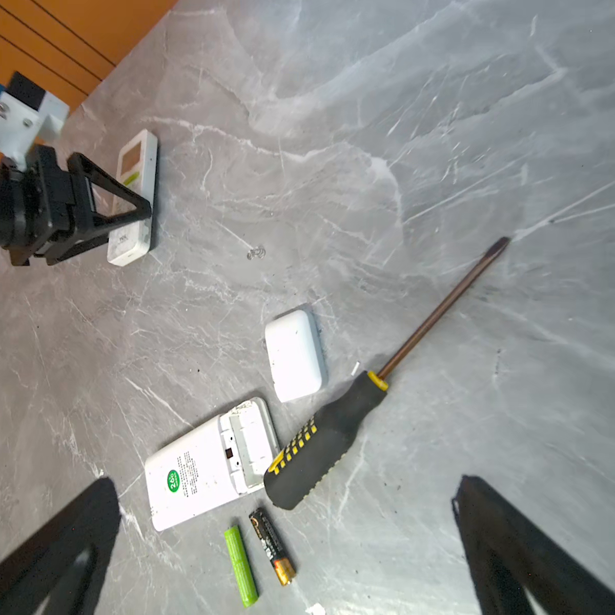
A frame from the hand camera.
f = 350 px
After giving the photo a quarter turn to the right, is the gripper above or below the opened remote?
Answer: Below
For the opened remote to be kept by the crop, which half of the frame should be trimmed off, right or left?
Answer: Right
